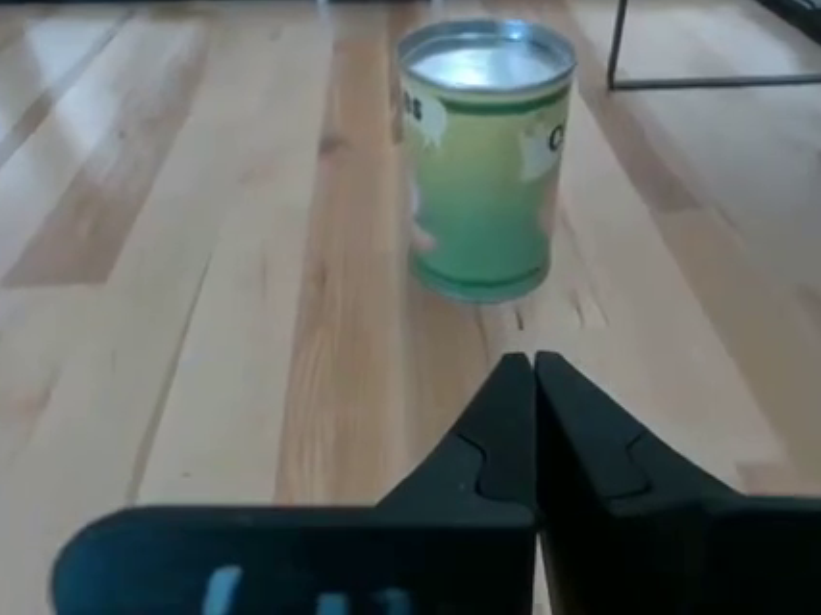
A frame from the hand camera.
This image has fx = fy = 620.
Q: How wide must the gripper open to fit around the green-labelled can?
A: 0.062 m
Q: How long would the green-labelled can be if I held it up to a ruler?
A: 0.115 m
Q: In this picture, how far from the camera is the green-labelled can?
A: 0.227 m
